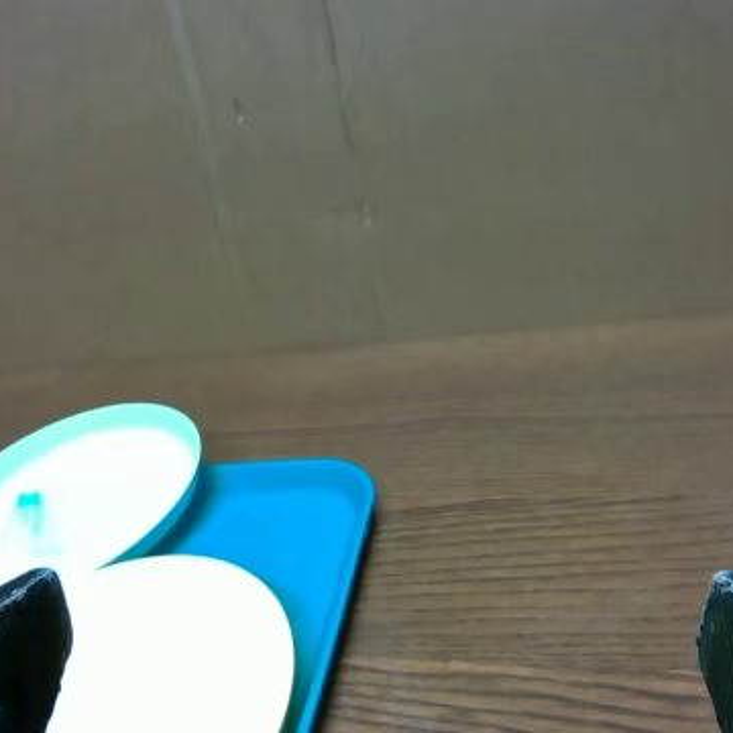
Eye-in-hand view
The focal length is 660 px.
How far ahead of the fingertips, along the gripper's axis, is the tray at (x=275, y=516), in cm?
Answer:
27.5 cm ahead.
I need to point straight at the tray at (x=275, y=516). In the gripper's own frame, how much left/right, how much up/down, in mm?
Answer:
It's 70 mm left and 195 mm down.
